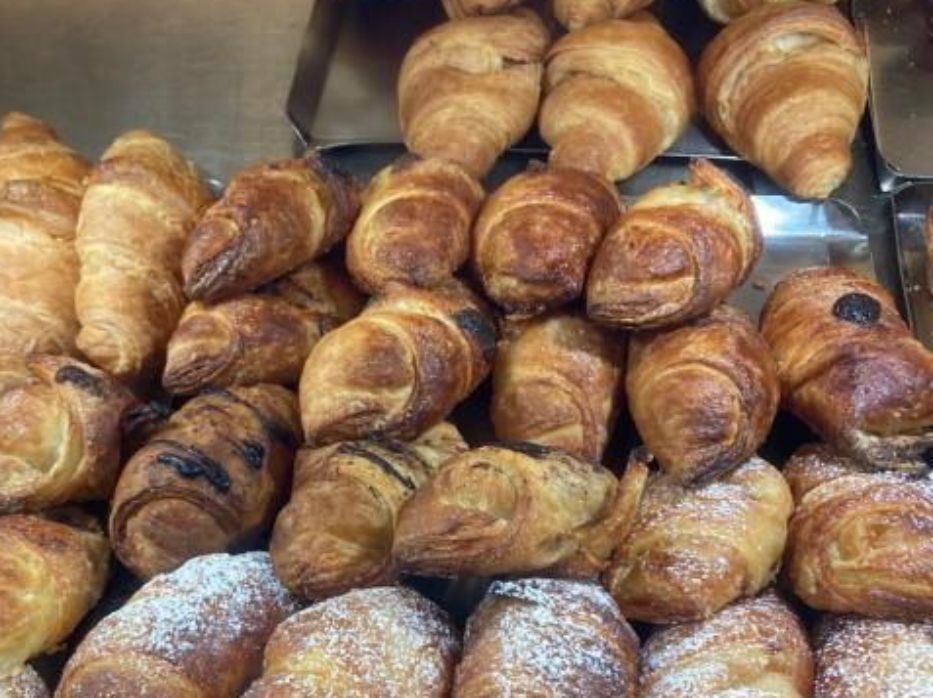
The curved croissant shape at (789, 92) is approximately 79 mm in width.
